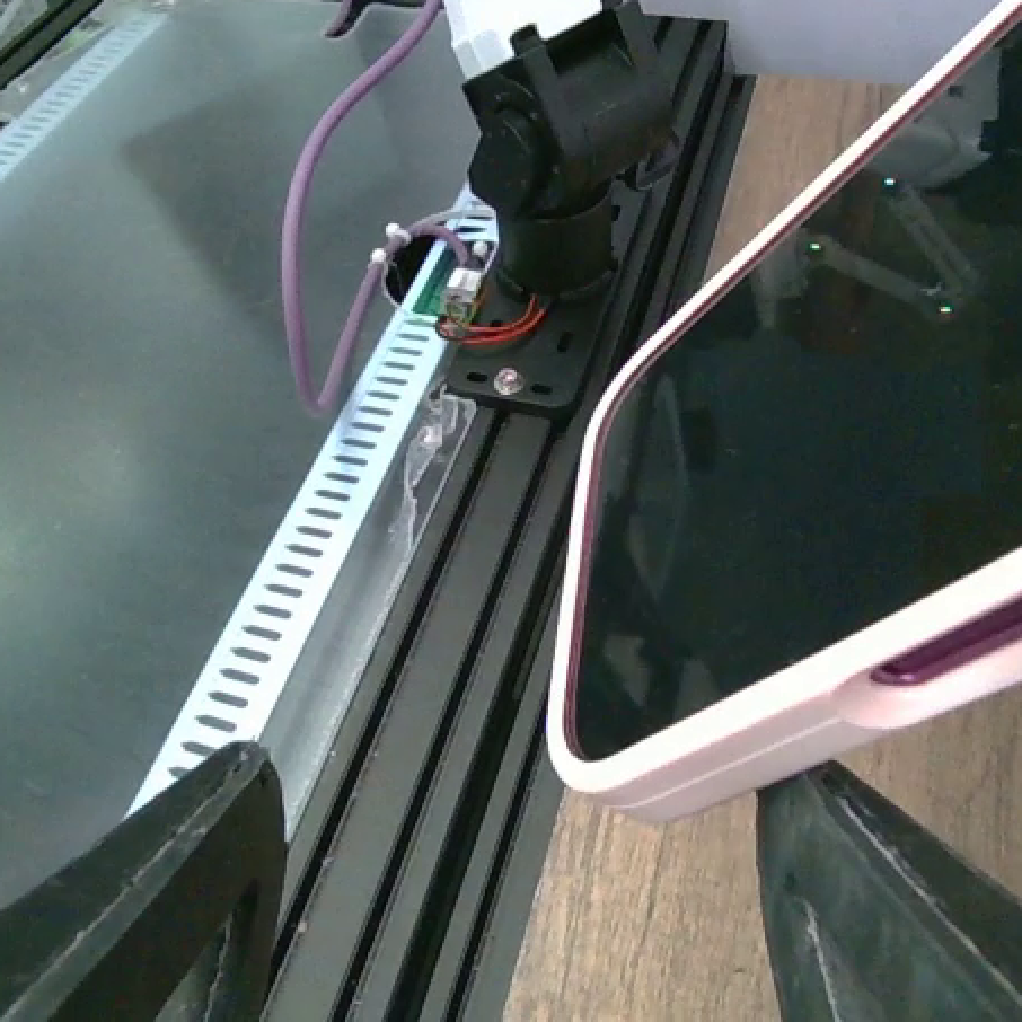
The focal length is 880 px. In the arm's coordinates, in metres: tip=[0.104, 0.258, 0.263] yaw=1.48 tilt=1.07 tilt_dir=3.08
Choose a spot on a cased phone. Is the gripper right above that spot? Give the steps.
Cased phone: at (919, 436)
Where the gripper would land: (556, 1019)
Error right in the image: about 0.039 m
Error up in the image: about 0.025 m
Image right, in the arm's axes = (cos(yaw), sin(yaw)) = (cos(1.48), sin(1.48)) = (0.091, 0.996)
Image up, in the arm's axes = (-sin(yaw), cos(yaw)) = (-0.996, 0.091)
Move = error right * image right + error up * image up = 0.039 * (0.091, 0.996) + 0.025 * (-0.996, 0.091) = (-0.021, 0.041) m
Target = tip + move = (0.104, 0.258) + (-0.021, 0.041) = (0.083, 0.299) m
Length of the move = sqrt((-0.021)^2 + 0.041^2) = 0.046 m
Lined up (within 0.02 m)? 0.046 >= 0.02, so no
